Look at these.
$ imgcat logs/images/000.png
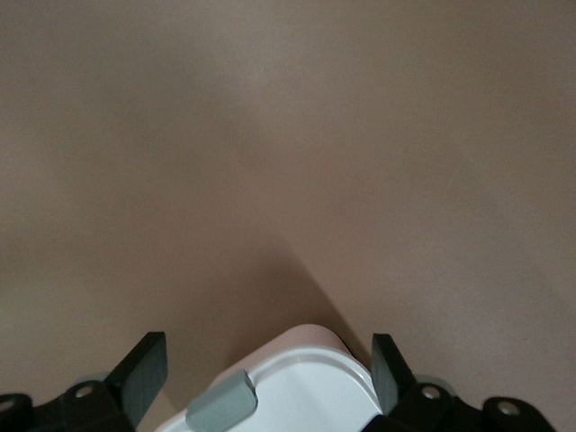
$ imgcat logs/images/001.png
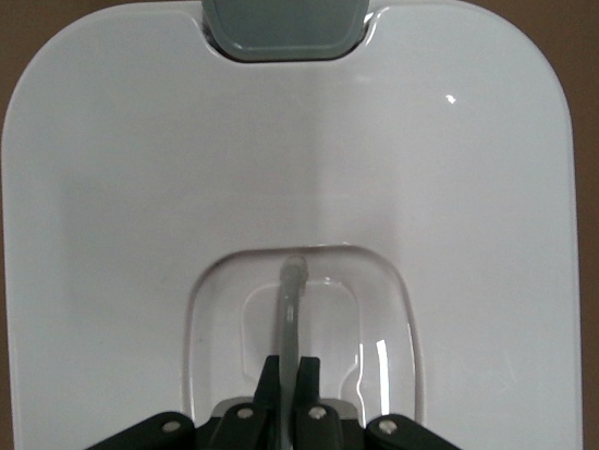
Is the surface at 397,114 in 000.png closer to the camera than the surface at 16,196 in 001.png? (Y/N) N
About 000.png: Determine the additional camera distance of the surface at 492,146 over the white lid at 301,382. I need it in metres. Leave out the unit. 0.109
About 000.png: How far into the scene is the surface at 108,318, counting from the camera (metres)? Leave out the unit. 0.477
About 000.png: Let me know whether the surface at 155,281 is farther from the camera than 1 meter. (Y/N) N
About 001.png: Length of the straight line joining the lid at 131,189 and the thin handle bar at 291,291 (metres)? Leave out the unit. 0.074
